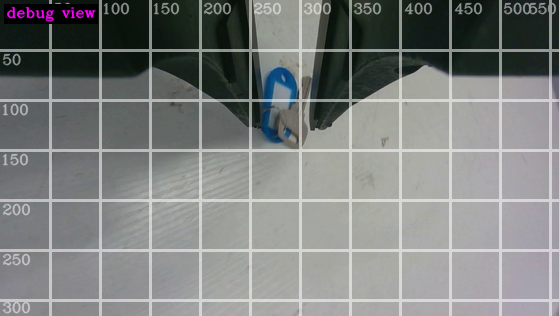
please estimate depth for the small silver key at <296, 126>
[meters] Approx. 0.182 metres.
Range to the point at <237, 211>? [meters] Approx. 0.156 metres.
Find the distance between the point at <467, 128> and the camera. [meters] Approx. 0.302 metres.
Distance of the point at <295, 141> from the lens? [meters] Approx. 0.182 metres.
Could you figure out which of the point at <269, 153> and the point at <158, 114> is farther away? The point at <269, 153>.
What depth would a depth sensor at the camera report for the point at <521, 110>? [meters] Approx. 0.388 metres.
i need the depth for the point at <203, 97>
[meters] Approx. 0.155 metres.
